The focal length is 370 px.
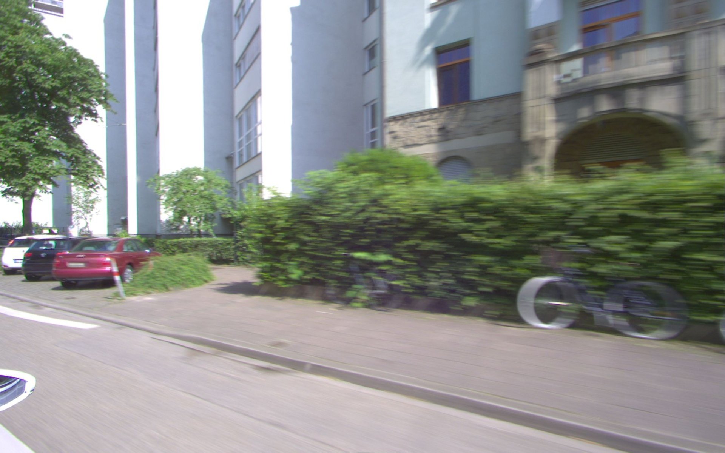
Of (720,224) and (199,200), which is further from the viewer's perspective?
(199,200)

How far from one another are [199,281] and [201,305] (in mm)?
3522

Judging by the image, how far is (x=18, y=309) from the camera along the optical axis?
7769mm

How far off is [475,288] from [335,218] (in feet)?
9.62

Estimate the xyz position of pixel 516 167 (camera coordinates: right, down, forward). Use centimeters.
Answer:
(463, -192, 1119)

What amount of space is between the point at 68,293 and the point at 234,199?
34.5 ft

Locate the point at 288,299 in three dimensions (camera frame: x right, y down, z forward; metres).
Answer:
(-1.58, 1.34, 7.85)

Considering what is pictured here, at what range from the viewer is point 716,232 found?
4.40m

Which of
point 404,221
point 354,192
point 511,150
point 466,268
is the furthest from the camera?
point 511,150

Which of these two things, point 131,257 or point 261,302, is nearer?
point 261,302

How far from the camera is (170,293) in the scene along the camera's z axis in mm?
9216

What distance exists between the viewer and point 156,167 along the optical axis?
25982 millimetres

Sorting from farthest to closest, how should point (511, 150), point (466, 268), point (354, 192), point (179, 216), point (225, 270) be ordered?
1. point (179, 216)
2. point (225, 270)
3. point (511, 150)
4. point (354, 192)
5. point (466, 268)

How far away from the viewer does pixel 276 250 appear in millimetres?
8196

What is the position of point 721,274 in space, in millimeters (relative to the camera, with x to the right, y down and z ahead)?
(4216, 463, 4362)

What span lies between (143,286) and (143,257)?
3.03m

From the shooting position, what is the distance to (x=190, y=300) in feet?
26.7

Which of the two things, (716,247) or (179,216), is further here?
(179,216)

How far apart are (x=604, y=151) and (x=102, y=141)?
3505 cm

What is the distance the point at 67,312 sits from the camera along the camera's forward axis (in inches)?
297

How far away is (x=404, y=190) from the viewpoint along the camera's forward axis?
303 inches

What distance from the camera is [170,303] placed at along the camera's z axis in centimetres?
787

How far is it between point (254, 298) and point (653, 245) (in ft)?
23.2
